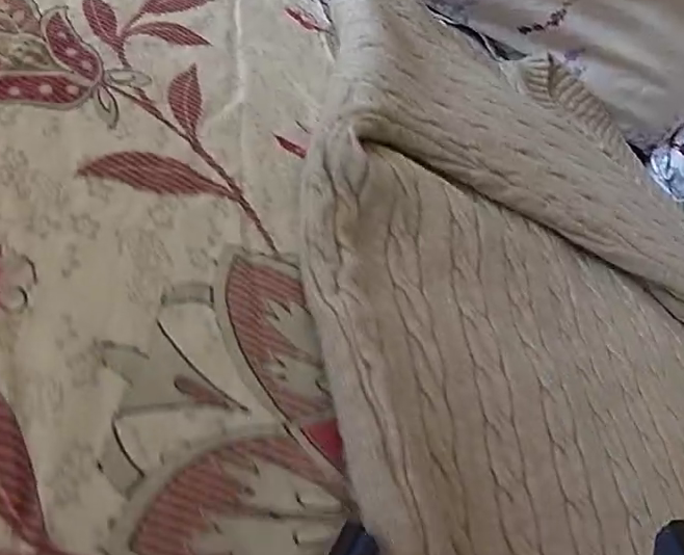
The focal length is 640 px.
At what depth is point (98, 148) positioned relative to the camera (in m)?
0.16

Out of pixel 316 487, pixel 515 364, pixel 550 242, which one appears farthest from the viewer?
pixel 550 242

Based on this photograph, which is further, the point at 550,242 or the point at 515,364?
the point at 550,242

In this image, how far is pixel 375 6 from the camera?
0.28 meters

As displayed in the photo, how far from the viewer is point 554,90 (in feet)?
1.34

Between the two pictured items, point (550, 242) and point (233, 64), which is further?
point (550, 242)

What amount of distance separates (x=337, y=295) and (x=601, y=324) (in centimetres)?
13.2

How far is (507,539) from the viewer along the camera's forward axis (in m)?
0.14

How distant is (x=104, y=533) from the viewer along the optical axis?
0.341 feet

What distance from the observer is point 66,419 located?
11.4cm

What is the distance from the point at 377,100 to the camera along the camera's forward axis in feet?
0.72

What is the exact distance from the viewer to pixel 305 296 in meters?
0.17

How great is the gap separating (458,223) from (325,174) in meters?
0.05

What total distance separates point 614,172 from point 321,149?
27.3 cm

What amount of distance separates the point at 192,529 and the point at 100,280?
59 mm

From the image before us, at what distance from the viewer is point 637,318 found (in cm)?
26.8

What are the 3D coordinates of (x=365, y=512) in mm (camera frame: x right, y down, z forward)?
(4, 48, 126)

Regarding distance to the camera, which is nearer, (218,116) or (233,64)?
(218,116)

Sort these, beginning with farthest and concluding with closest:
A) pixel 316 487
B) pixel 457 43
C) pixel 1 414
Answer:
1. pixel 457 43
2. pixel 316 487
3. pixel 1 414

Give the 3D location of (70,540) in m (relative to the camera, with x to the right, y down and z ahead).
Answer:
(-0.051, 0.043, 0.099)

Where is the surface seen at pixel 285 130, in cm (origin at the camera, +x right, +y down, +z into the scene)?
(-2.1, -5.1, 22.0)

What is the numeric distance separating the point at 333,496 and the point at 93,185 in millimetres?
97

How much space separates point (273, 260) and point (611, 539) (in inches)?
4.90
